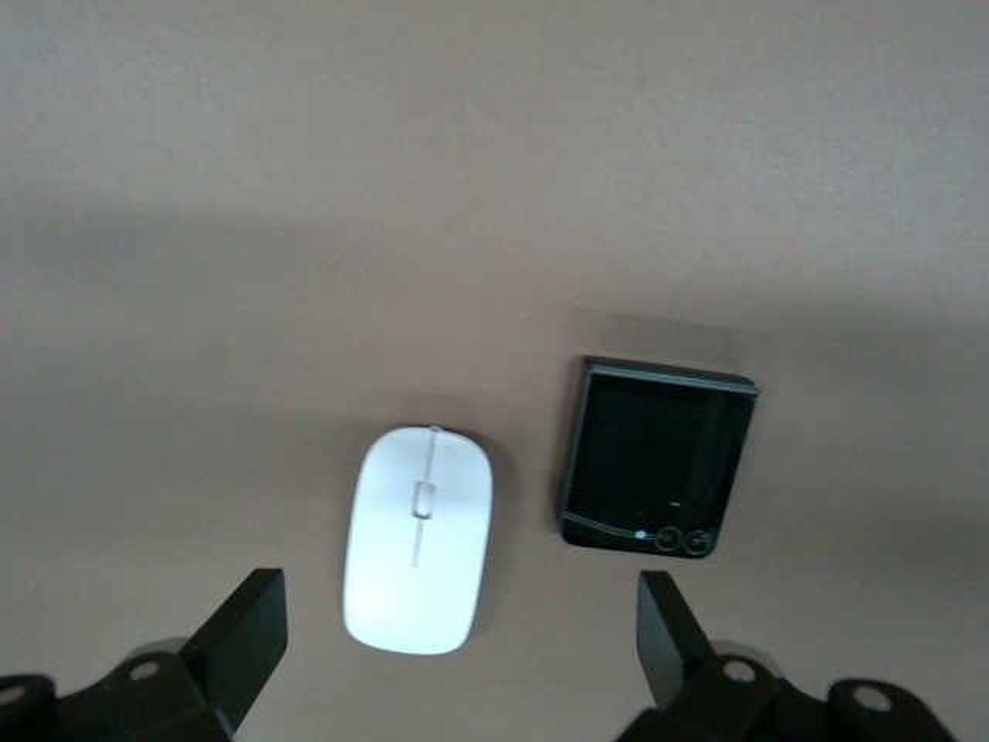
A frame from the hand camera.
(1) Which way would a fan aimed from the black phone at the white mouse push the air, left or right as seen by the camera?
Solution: left
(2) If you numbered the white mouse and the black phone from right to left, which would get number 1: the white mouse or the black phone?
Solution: the black phone
